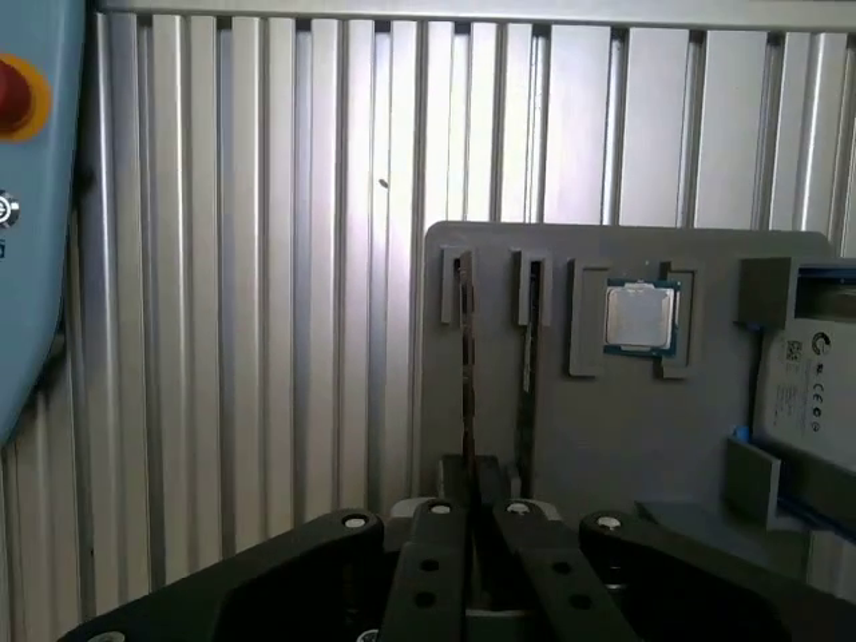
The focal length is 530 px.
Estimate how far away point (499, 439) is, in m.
0.272
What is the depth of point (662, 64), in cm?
26.1
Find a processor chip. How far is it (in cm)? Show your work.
Pixel: (639, 328)
Endpoints: (640, 355), (642, 281)
Size in pixels = sqrt((642 - 640)^2 + (355 - 281)^2) = 74 px
Actual size ≈ 3.6 cm
Depth = focal length * actual size / size in pixels = 530 * 3.6 / 74 = 25.8 cm
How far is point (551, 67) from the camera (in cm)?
26.1
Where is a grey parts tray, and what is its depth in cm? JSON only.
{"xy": [631, 428], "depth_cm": 27.1}
